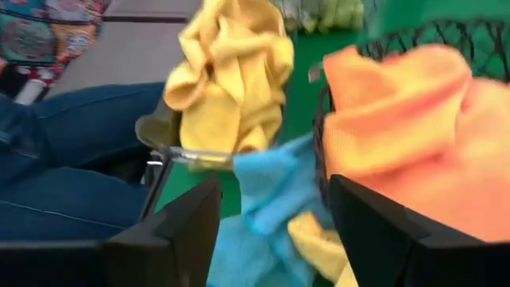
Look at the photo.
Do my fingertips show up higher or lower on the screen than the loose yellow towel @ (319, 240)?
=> In the photo, the fingertips appear higher than the loose yellow towel @ (319, 240).
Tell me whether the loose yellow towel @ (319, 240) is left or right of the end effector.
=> I'd say right.
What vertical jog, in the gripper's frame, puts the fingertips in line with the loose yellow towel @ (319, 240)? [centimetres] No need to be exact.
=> It's 11cm down.
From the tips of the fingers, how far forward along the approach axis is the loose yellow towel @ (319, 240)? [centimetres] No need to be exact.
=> 10cm.
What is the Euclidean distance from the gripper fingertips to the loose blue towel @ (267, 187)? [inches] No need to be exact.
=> That's about 6in.
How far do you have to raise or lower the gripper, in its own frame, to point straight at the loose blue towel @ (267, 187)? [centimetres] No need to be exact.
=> Move 7cm down.
